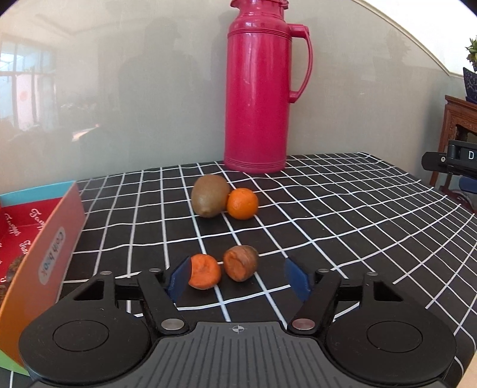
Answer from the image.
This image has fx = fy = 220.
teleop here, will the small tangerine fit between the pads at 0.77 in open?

No

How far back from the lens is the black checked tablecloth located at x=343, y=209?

It's 12.1 in away.

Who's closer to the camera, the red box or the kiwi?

Looks like the red box.

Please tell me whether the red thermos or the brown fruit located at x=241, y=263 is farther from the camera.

The red thermos, I'd say.

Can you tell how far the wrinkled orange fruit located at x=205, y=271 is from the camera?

Roughly 6.8 in from the viewpoint.

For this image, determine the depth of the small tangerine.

Depth: 10.4 in.

